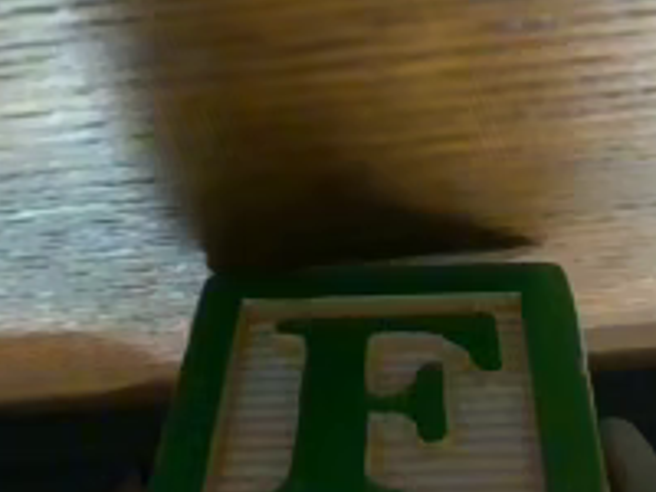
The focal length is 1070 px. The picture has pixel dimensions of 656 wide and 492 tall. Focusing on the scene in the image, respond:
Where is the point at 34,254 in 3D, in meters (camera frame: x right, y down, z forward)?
(-0.023, 0.000, 0.086)

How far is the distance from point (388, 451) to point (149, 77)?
3.1 cm

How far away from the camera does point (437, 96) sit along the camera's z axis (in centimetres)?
6.1

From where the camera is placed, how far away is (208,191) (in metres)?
0.075

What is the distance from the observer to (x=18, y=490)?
14.3 cm

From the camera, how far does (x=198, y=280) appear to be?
9.4 centimetres

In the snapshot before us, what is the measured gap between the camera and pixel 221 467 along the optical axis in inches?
2.93

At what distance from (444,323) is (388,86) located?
0.027m

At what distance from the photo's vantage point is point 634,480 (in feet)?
0.247

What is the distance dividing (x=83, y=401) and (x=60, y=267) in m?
0.057

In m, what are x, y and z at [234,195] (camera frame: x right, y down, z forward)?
(-0.006, -0.004, 0.075)

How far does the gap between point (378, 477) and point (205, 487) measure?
12 mm

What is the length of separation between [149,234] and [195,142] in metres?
0.018

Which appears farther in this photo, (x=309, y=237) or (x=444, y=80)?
(x=309, y=237)

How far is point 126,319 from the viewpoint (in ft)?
0.346

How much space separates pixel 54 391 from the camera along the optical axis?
0.136 metres

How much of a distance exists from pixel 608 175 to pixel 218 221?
2.9 centimetres

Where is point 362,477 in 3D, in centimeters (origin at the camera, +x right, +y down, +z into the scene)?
(0.2, 1.5, 7.3)

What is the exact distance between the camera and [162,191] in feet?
0.244
